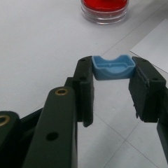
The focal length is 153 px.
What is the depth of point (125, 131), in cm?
15.2
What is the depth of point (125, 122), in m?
0.157
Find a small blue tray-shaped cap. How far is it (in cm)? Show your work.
Pixel: (113, 66)
Opposite edges: (93, 68), (135, 66)
Size in pixels = √((135 − 93)² + (68 − 66)²) = 42 px
Actual size ≈ 2.8 cm
Depth = focal length × actual size / size in pixels = 153 × 2.8 / 42 = 10.2 cm
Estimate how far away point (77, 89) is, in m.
0.083
